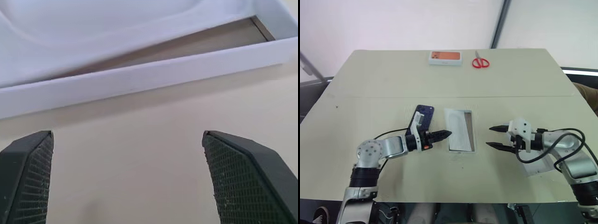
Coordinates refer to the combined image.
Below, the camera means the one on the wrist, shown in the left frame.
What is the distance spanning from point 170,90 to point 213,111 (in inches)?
0.93

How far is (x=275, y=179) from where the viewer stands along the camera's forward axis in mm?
72

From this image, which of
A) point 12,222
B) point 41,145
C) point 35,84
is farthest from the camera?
point 35,84

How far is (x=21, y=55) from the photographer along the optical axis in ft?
0.475

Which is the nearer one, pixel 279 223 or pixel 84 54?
pixel 279 223

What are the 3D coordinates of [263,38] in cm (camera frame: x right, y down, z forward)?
(6.8, -4.4, 20.8)

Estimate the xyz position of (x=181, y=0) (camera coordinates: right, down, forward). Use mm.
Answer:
(18, -64, 193)

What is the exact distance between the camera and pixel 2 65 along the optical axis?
0.140 metres

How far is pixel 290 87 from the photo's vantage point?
0.190m

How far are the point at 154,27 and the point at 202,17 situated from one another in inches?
1.28

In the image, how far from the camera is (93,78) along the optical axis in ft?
0.470

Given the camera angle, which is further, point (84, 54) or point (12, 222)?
point (84, 54)

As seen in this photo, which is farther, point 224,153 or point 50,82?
point 50,82

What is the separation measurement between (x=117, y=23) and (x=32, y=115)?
67 mm

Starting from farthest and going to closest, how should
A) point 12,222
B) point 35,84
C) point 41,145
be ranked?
point 35,84 > point 41,145 > point 12,222

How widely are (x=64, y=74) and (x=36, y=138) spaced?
0.234 feet

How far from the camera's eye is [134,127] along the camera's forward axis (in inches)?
6.03

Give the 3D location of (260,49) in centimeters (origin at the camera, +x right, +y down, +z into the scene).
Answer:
(5.8, -3.2, 18.1)

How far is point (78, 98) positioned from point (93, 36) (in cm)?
3.5

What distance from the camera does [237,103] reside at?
0.176 m

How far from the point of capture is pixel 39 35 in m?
0.154

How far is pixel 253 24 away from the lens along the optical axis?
0.214 m

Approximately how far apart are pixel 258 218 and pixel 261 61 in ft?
0.436
